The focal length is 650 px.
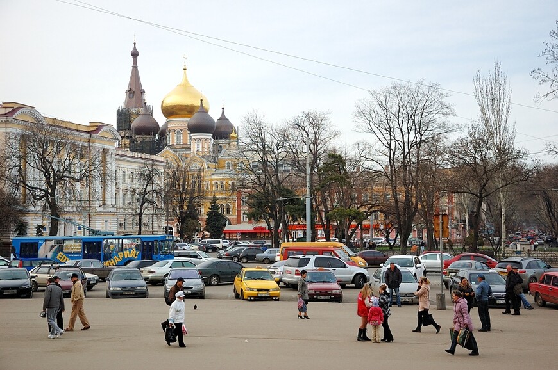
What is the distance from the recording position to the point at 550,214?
76250mm

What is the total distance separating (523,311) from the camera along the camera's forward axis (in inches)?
889

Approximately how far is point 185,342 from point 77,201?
57.5 meters

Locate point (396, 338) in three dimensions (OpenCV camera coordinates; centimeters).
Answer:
(295, 385, 1623)

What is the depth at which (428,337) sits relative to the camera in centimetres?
1638

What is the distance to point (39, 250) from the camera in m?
47.8

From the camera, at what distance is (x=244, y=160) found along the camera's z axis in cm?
7338

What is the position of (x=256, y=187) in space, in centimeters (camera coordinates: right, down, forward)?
(-249, 25, 7100)

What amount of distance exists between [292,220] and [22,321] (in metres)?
56.3

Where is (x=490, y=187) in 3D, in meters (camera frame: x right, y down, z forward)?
(21.10, 0.22, 64.50)

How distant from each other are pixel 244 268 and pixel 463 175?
27149 millimetres

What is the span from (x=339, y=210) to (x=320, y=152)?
40.1 ft

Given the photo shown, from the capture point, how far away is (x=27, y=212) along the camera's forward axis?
6812 centimetres

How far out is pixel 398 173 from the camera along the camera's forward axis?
54.6 m

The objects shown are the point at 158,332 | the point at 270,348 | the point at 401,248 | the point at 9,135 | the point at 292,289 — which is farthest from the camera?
the point at 9,135

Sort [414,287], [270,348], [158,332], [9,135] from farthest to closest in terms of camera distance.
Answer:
[9,135] → [414,287] → [158,332] → [270,348]

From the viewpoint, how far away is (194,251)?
4878cm

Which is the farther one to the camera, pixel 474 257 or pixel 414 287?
pixel 474 257

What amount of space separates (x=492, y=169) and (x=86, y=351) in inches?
1320

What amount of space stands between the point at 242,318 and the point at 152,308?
15.1 feet

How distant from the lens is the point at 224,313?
21438 mm

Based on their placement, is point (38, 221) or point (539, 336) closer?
point (539, 336)

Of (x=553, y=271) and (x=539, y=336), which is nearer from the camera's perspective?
(x=539, y=336)
